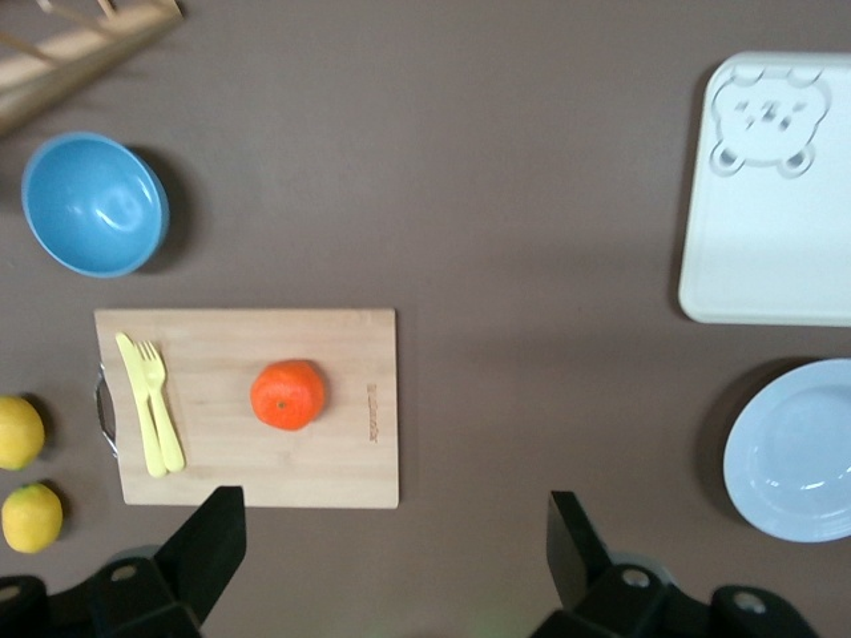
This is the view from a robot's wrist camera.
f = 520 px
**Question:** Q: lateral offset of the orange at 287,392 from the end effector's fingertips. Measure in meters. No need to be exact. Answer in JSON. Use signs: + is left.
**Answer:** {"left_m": 0.13}

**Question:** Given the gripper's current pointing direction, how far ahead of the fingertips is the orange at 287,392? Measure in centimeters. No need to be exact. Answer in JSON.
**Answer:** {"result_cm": 35}

